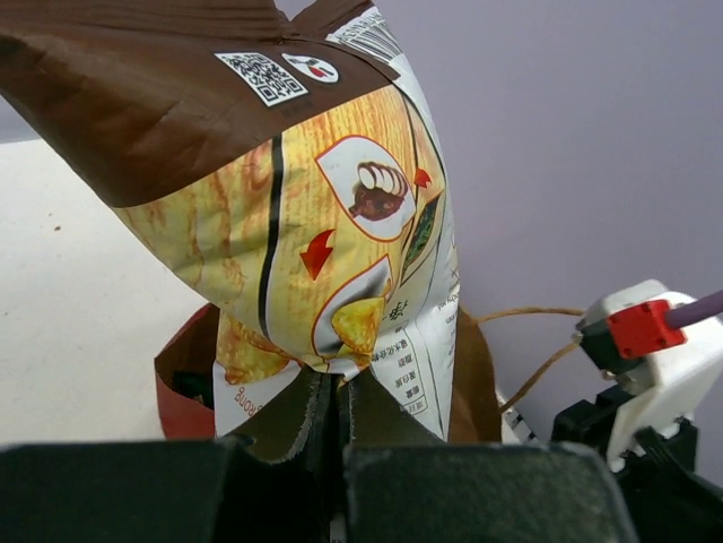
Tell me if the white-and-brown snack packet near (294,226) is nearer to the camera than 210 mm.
yes
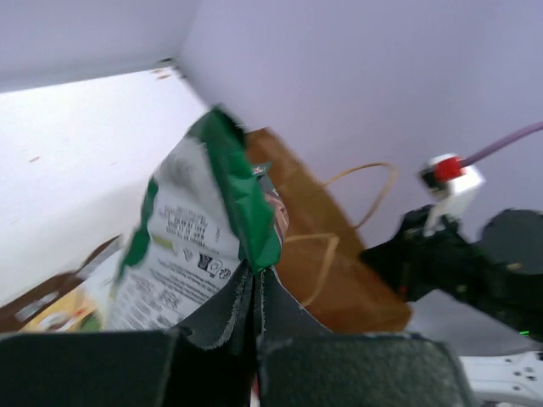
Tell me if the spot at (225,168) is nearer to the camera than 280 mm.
yes
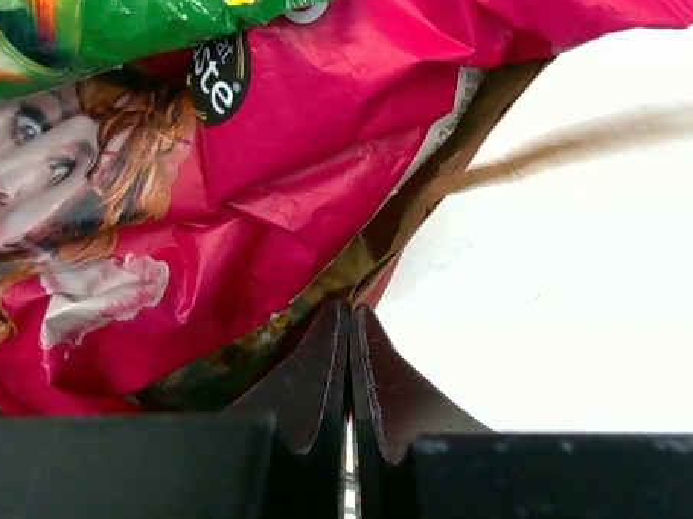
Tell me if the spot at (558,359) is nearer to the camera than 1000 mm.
yes
